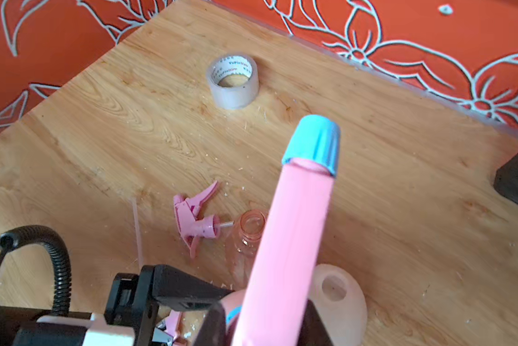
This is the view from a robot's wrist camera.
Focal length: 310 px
Query: Which wording, closer to or farther from, turns 'the cream-white bottle at (337, 303) is ___ the lens than the all-pink nozzle at (190, 220)' into a correct statement?
Result: Closer to.
Query: Would a camera move just long enough to touch the cream-white bottle at (337, 303) be too short to touch the pink-and-blue spray nozzle at (292, 225)?
Result: No.
Query: To make the all-pink nozzle at (190, 220)'s bounding box enclose the pink-and-blue spray nozzle at (292, 225) as well, do you extend it on the left or right side?
Result: Right.
Query: If a caption for this image read 'the all-pink nozzle at (190, 220) is on the left, the cream-white bottle at (337, 303) is on the right', would the caption contain an error?
Result: No.
Query: Pulled directly away from the camera, would the pink-and-blue spray nozzle at (292, 225) lead the way ahead of the all-pink nozzle at (190, 220)?
Result: No.
Query: If a scanner read this picture from top to bottom, which of the pink-and-blue spray nozzle at (292, 225) or the cream-white bottle at (337, 303) would get scanned last?
Result: The cream-white bottle.
